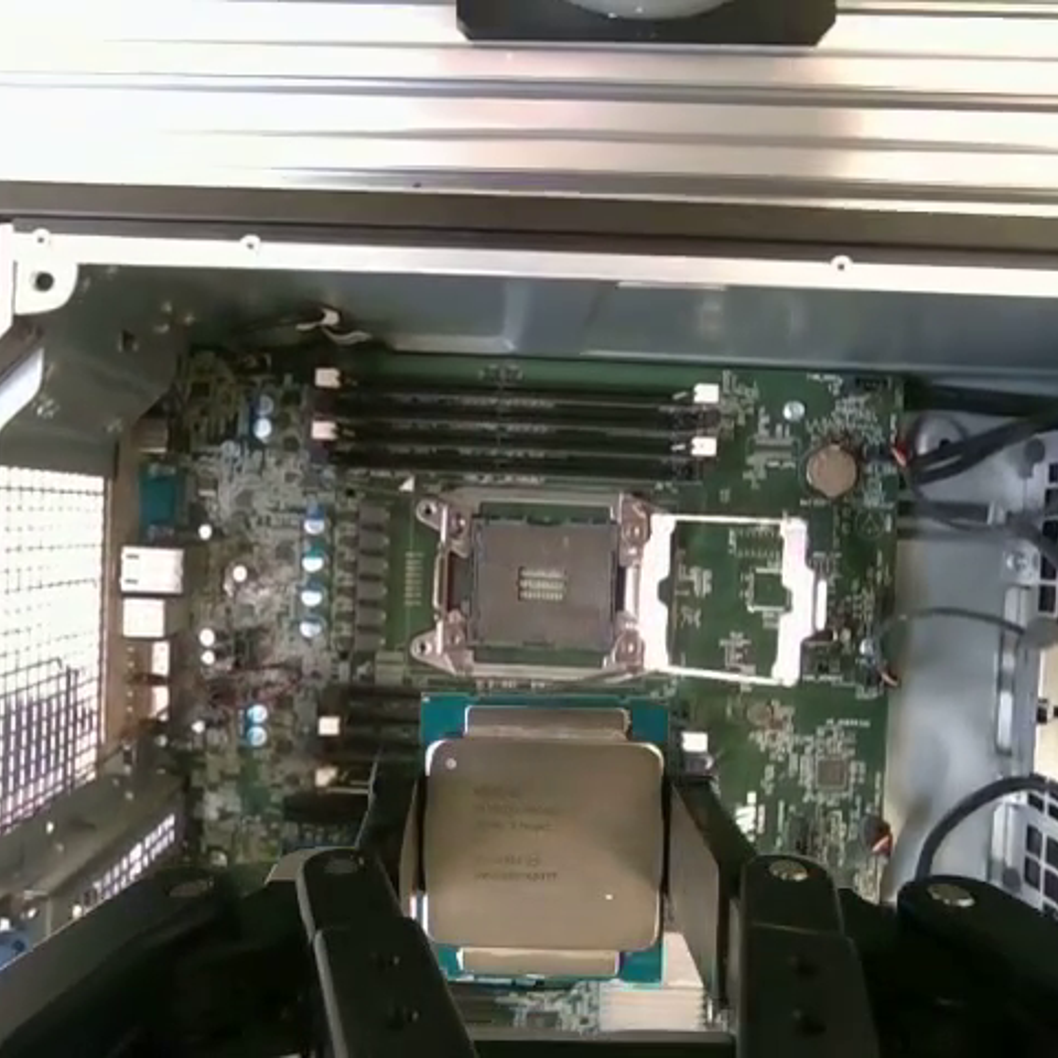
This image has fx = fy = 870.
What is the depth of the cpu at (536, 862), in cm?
15.8
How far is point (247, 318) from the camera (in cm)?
30.3
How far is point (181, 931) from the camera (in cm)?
9.5
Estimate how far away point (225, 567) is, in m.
0.353
